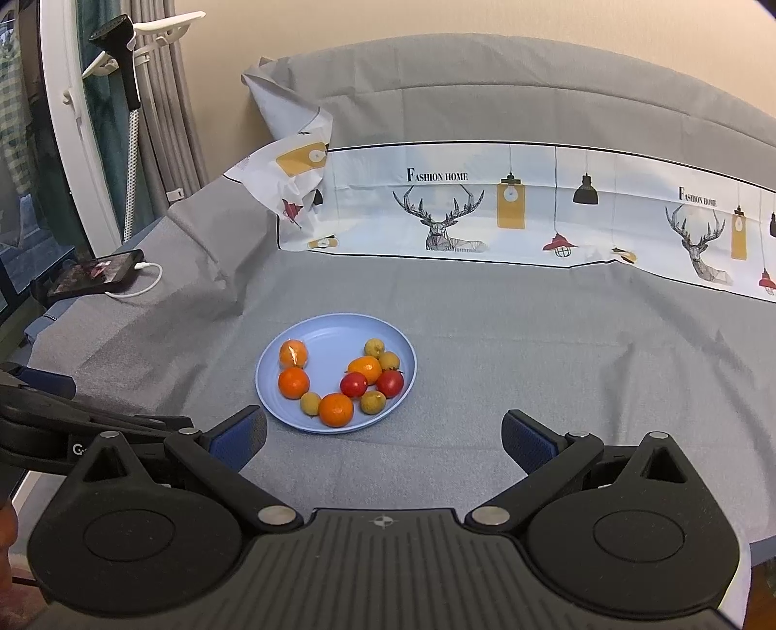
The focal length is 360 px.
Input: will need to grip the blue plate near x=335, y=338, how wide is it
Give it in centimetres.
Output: Just about 19.5 centimetres.
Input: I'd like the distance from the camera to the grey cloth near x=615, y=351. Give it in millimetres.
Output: 437 millimetres.
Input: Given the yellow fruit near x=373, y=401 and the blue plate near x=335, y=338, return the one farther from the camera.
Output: The blue plate, it's more distant.
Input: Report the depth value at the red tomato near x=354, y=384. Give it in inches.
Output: Depth: 15.6 inches.
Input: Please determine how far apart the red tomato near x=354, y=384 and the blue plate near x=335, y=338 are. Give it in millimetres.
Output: About 112 millimetres apart.
